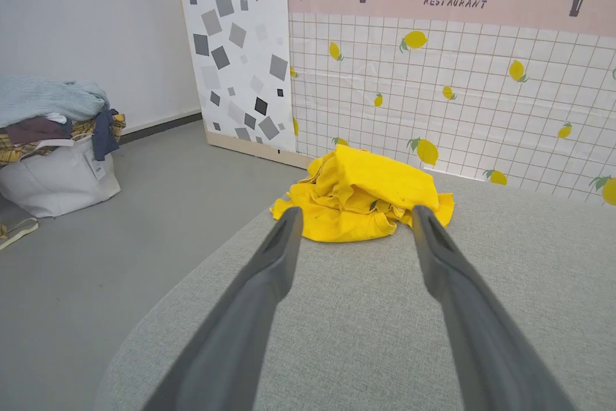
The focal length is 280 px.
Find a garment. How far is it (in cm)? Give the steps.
Pixel: (362, 197)
Edges: (354, 241), (374, 154)
Apparent span = sqrt((374 - 354)**2 + (241 - 154)**2) = 89 px
Real span ~ 11.9 cm
Depth = focal length * real span / apparent span = 280 * 11.9 / 89 = 37.4 cm
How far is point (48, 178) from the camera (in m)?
0.872
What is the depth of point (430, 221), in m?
0.111
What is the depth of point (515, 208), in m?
0.415
